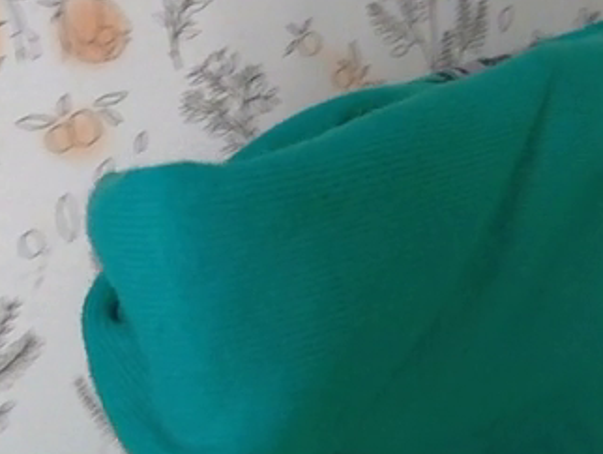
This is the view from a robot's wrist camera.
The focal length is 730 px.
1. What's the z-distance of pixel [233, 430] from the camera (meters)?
0.069 meters.
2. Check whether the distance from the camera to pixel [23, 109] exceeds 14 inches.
No.
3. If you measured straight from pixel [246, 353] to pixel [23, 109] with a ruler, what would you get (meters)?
0.133 meters.
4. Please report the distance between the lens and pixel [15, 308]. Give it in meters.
0.177 meters.
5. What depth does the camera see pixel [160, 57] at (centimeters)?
18.7 centimeters.
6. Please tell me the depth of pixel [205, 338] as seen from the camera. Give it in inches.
2.6 inches.
